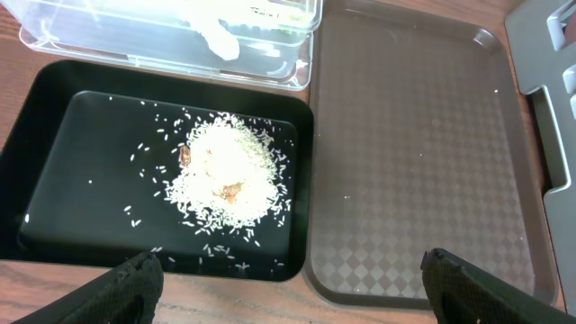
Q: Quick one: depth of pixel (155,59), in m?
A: 0.340 meters
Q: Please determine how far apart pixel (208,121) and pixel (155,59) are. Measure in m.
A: 0.100 meters
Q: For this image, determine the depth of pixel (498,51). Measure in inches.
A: 17.7 inches
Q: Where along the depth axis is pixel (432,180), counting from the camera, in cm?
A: 35.8 centimeters
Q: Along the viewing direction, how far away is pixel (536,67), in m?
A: 0.419 meters
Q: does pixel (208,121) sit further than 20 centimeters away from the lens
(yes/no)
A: yes
